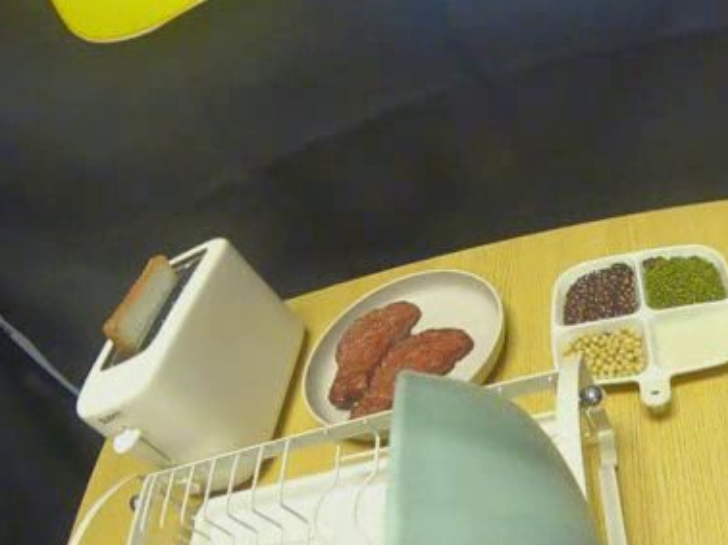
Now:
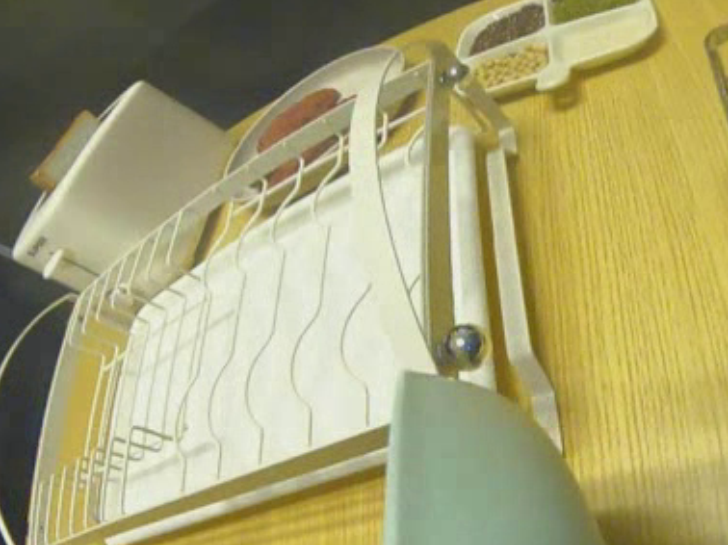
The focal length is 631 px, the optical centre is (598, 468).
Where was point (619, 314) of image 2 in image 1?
out of view
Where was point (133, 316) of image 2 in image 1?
[205, 509]
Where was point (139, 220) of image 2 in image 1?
[214, 407]
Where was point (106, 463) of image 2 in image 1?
out of view
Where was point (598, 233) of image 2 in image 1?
out of view
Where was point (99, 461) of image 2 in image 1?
out of view
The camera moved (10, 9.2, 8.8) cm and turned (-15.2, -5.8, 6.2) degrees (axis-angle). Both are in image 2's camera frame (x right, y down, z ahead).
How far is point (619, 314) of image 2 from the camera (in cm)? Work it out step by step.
Same point in image 1: out of view, so can't triangulate
Depth by eye ≈ 28.3 cm
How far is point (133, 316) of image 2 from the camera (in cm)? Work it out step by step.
Same point in image 1: (205, 509)
Lens distortion: too large to triangulate
Depth by eye ≈ 43.8 cm
